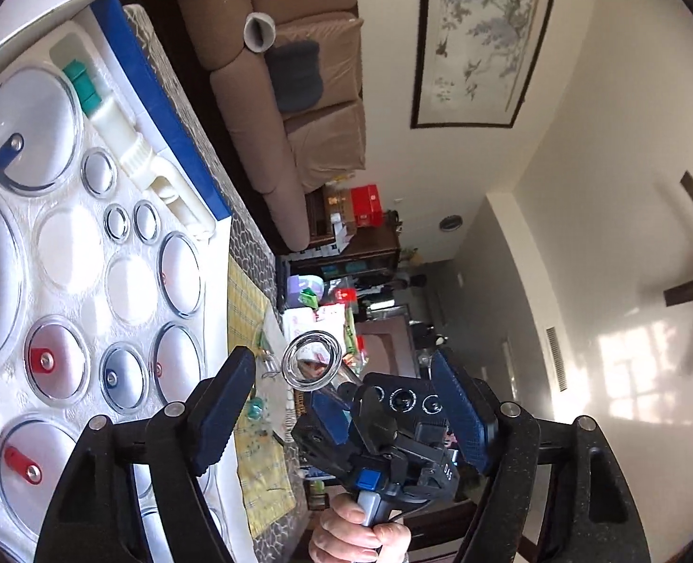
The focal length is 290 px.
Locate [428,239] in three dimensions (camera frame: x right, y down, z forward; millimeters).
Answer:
(1097, -564, 3761)

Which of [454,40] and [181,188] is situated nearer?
[181,188]

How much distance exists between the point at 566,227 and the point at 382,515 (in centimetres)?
301.2

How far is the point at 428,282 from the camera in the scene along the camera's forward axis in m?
4.495

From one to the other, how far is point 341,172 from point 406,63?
89.5 centimetres

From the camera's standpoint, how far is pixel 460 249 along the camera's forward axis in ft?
12.992

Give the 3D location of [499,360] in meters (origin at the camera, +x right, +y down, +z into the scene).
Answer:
(1.929, 1.005, 3.214)

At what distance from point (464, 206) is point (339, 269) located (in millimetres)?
1639

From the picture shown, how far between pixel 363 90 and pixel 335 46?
613 mm

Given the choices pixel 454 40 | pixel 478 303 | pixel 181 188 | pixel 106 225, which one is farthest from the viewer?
pixel 478 303

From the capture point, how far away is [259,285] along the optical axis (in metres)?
0.716

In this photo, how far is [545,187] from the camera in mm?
2361

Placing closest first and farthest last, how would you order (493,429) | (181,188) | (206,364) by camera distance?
(493,429) → (181,188) → (206,364)

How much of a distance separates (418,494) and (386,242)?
2799mm

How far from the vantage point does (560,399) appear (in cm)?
210.1

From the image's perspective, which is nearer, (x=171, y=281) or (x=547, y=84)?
(x=171, y=281)

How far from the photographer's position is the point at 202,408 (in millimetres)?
73

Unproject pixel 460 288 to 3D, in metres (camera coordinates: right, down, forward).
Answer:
(1.729, 0.112, 4.185)

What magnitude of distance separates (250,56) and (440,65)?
1.361 meters

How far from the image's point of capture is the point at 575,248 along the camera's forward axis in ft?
6.933

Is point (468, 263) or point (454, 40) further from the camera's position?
point (468, 263)

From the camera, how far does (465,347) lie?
4.205 meters

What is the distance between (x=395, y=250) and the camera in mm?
2901
